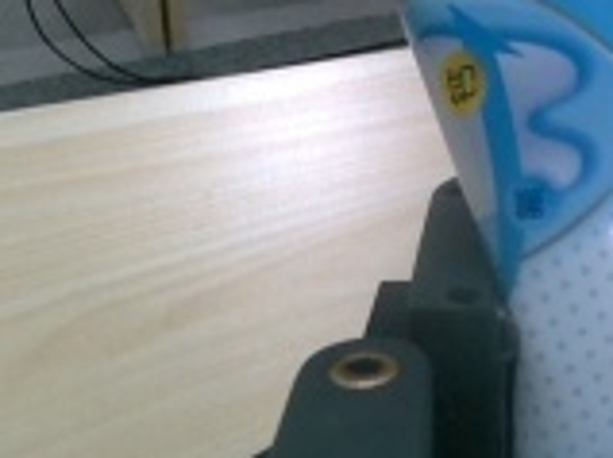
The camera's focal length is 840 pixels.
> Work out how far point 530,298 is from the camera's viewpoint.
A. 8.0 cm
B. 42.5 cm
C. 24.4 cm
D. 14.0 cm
A. 8.0 cm
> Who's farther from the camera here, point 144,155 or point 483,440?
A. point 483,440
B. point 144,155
B. point 144,155
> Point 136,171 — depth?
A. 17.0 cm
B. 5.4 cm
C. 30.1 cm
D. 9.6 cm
C. 30.1 cm
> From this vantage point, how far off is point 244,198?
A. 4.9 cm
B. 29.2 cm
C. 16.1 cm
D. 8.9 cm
B. 29.2 cm
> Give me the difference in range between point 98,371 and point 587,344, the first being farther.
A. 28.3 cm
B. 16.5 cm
B. 16.5 cm
